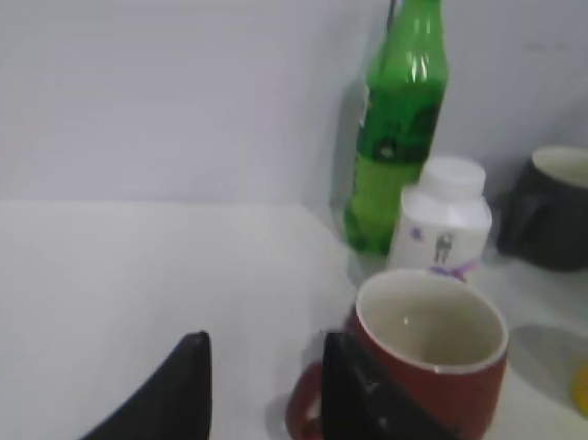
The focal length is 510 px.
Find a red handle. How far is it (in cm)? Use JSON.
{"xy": [302, 423], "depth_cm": 27.8}
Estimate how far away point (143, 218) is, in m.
0.508
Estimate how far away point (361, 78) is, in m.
0.465
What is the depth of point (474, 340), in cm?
28.2
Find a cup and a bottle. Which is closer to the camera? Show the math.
Cup: pixel (544, 215), depth: about 42.2 cm
Bottle: pixel (408, 73), depth: about 37.5 cm
Depths: 37.5 < 42.2
Closer: bottle
